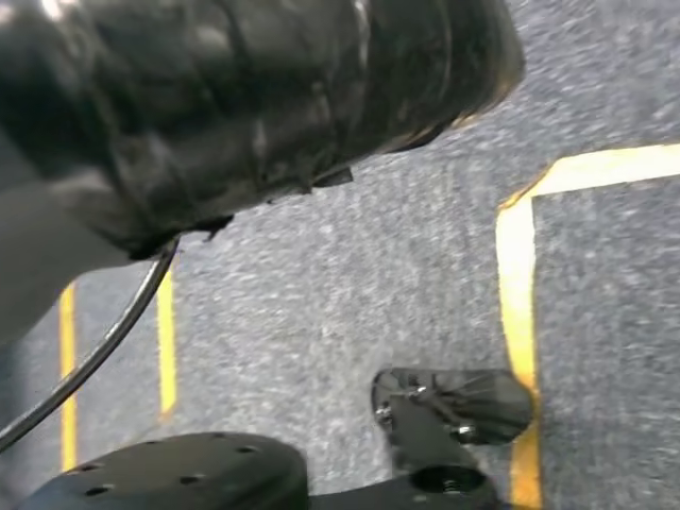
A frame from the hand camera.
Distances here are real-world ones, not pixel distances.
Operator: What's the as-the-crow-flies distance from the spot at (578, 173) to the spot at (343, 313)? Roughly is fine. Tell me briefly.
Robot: Roughly 24 centimeters.
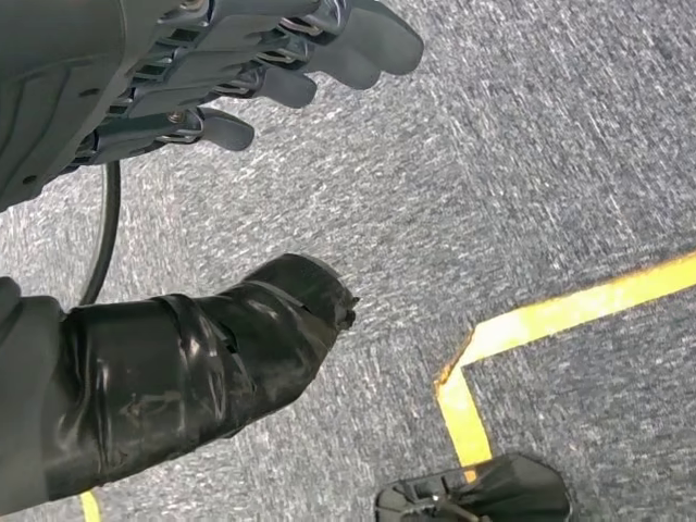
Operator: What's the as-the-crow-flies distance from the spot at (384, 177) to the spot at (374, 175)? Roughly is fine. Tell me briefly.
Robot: Roughly 1 centimeter.
